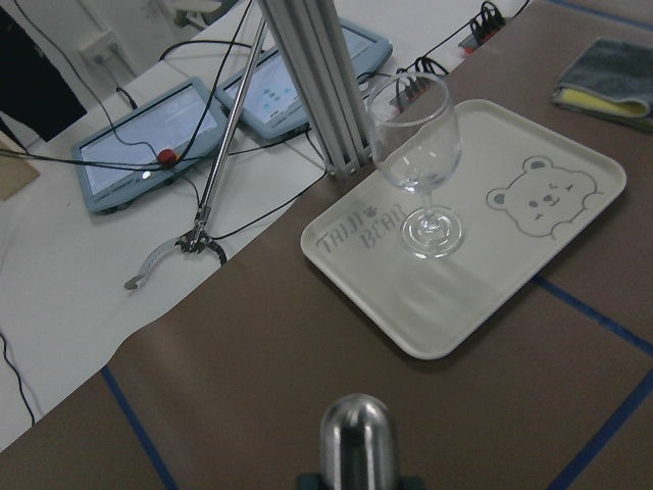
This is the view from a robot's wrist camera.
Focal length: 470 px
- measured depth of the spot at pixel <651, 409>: 374 mm.
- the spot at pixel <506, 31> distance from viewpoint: 660 mm.
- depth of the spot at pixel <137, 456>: 472 mm.
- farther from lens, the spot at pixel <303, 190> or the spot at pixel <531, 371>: The spot at pixel <303, 190>.
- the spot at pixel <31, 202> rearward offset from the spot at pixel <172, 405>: 354 mm.
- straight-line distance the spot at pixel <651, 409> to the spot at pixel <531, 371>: 91 mm.
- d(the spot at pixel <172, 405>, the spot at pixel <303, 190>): 319 mm.
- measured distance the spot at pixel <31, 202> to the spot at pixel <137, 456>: 581 mm.
